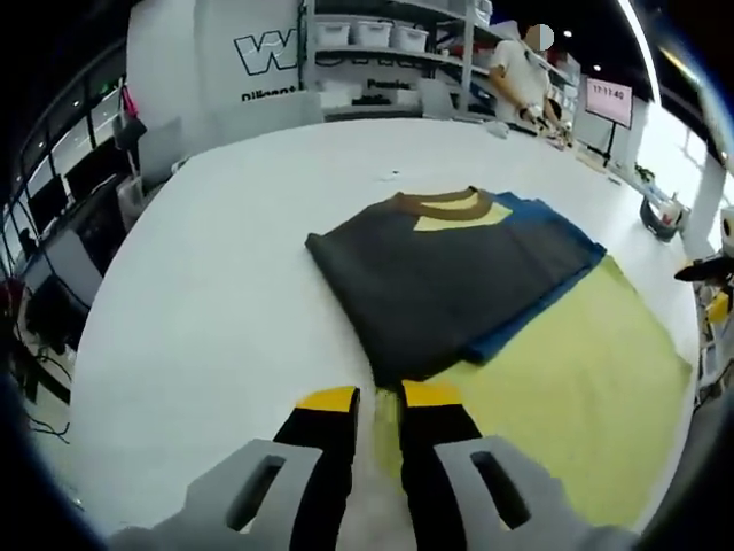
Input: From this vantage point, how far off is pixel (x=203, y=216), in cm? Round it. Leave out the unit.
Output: 28
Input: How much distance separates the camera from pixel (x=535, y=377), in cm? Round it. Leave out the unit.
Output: 13
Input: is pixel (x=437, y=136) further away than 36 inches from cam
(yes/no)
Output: no
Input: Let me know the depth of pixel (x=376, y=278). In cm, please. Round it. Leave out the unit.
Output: 19
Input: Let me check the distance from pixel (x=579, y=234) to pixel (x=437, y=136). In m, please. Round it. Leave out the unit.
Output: 0.52
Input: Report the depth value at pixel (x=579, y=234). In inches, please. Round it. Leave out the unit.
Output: 9
